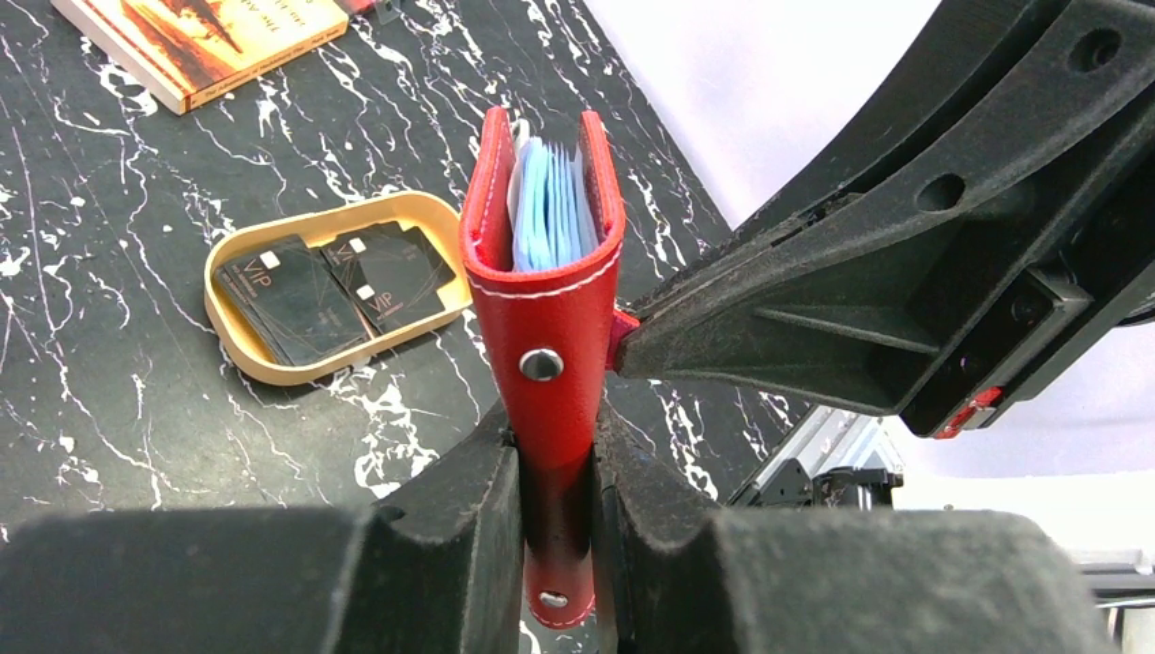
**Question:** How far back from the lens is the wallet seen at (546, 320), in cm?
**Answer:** That's 8.6 centimetres.

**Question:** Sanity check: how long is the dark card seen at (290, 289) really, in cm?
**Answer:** close to 8.4 centimetres

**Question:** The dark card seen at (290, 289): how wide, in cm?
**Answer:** Best guess: 5.4 centimetres.

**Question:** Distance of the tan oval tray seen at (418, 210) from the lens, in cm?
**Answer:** Somewhere near 47.1 centimetres.

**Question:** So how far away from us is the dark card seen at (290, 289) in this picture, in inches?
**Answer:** Estimated at 15.4 inches.

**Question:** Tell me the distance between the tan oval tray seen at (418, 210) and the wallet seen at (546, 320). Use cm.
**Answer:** Around 41.3 centimetres, point to point.

